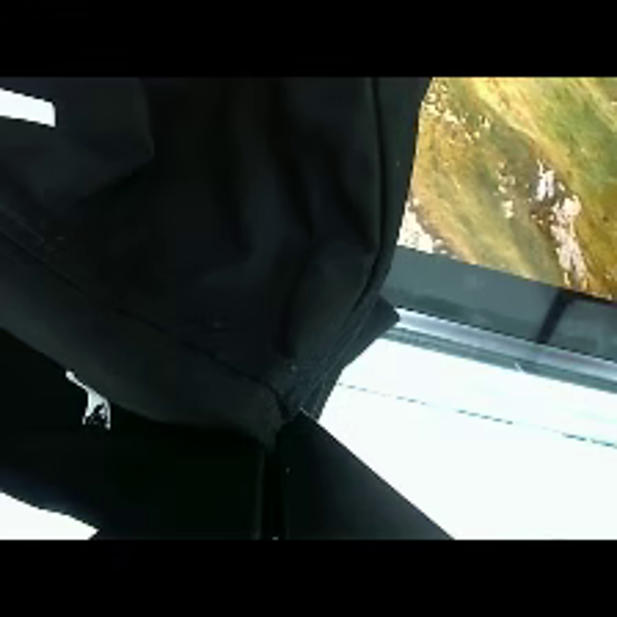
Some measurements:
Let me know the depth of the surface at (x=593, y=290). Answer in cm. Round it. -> about 40 centimetres
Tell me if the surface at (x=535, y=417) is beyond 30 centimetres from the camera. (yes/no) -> yes
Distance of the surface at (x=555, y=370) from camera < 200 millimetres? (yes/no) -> no
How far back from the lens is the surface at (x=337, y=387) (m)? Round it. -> about 0.43 metres
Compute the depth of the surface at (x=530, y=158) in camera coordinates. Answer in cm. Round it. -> about 36 centimetres
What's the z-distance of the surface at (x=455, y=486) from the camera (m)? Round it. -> about 0.46 metres
